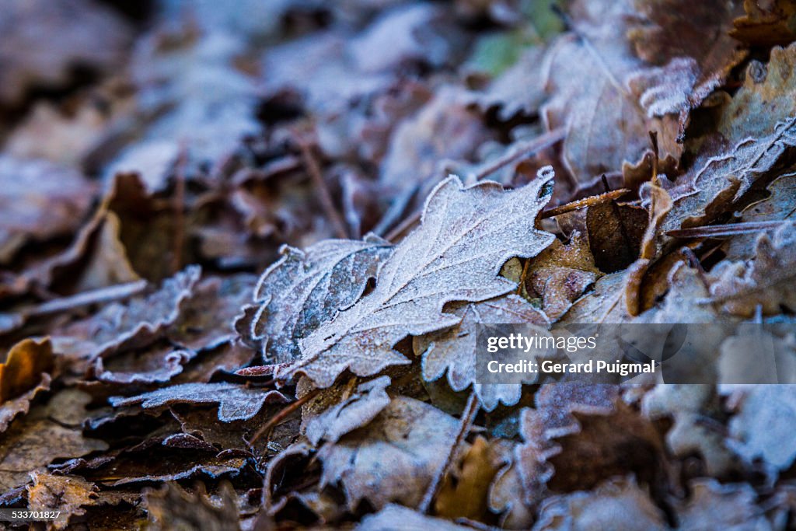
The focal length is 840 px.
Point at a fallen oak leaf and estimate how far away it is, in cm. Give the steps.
Location: (431, 275)
Endpoints: (280, 378), (553, 175)
Apparent span = sqrt((553 - 280)^2 + (378 - 175)^2) = 340 px
Physical span ≈ 7.1 cm
Depth = focal length * physical span / apparent span = 840 * 7.1 / 340 = 17.5 cm
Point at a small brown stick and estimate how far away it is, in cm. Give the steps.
Location: (179, 209)
Endpoints: (176, 271), (183, 142)
Apparent span = sqrt((183 - 176)^2 + (271 - 142)^2) = 129 px
Physical span ≈ 3.9 cm
Depth = focal length * physical span / apparent span = 840 * 3.9 / 129 = 25.4 cm
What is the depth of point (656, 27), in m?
0.21
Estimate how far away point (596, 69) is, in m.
0.21
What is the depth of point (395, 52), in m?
0.32
